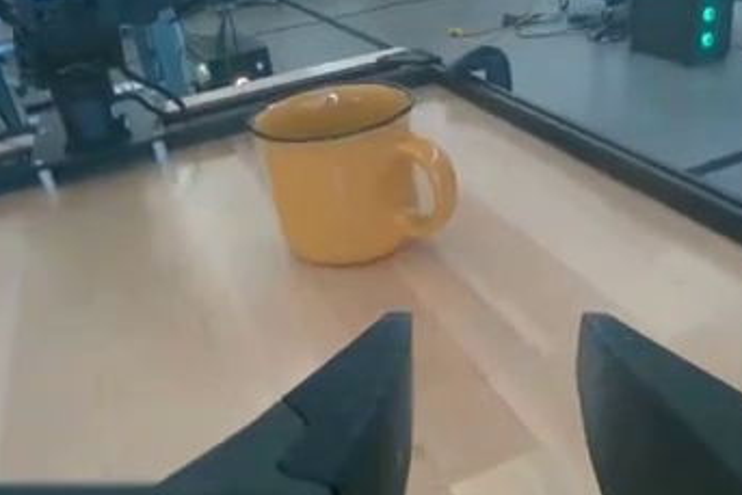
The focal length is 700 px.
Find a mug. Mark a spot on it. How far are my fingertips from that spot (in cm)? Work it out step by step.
Where the fingertips would meet: pixel (494, 363), depth: about 10.9 cm
Mug: pixel (345, 150), depth: about 42.4 cm
Ahead = object depth - fingertip depth = 42.4 - 10.9 = 31.5 cm
Right of the fingertips: about -5.9 cm
Down from the fingertips: about -7.5 cm
Total distance = sqrt(ahead^2 + right^2 + down^2) = sqrt(31.5^2 + (-5.9)^2 + (-7.5)^2) = 32.9 cm
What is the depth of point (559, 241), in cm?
46.8
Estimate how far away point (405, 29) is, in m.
4.542
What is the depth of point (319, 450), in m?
0.065
